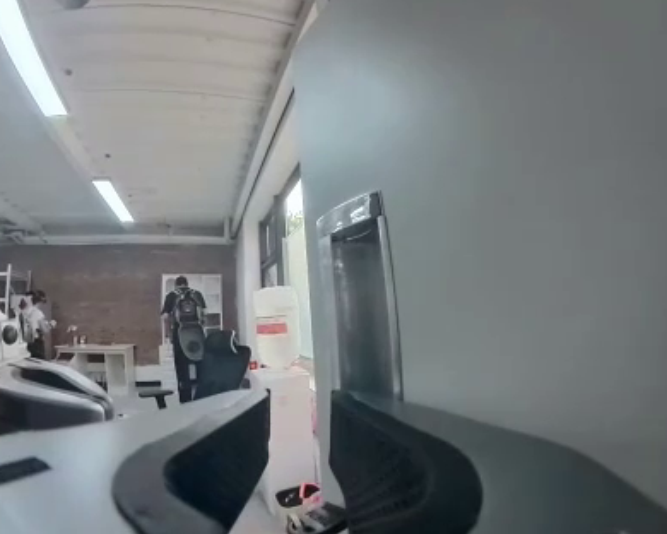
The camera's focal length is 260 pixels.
Which one is more in the foreground, point (253, 112) or point (190, 264)? Point (253, 112)
Could you estimate how far point (130, 358) is from the camera? Use m. Approximately 3.3 m
Figure out the depth difference between point (98, 221) and the closer point (262, 40)
Use m. Approximately 1.9 m
Point (151, 242) — depth? Use m. Approximately 3.8 m
